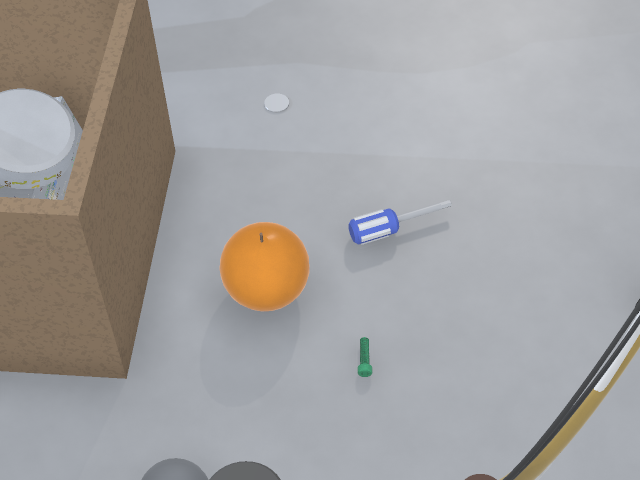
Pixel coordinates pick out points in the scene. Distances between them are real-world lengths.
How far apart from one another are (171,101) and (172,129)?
1.53 inches

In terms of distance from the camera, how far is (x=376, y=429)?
1005 millimetres

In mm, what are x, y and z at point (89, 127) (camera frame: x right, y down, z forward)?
(-173, -84, 922)

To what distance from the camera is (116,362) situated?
102.3 centimetres

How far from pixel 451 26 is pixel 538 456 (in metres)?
0.662

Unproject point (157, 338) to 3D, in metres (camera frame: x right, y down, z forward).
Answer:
(-0.141, 0.086, 1.067)

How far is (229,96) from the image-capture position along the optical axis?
124.5 centimetres

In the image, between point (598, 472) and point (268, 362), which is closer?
point (598, 472)

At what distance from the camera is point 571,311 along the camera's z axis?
1.071 meters

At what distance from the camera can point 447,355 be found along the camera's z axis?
1047 millimetres

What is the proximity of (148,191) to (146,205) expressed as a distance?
0.045ft

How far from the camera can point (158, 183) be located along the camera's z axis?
3.709 ft

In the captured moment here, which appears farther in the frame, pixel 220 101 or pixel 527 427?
pixel 220 101

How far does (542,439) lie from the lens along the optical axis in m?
0.723

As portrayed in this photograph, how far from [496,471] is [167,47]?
582 mm

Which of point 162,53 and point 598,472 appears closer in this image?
point 598,472

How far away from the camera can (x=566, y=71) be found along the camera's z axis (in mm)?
1252
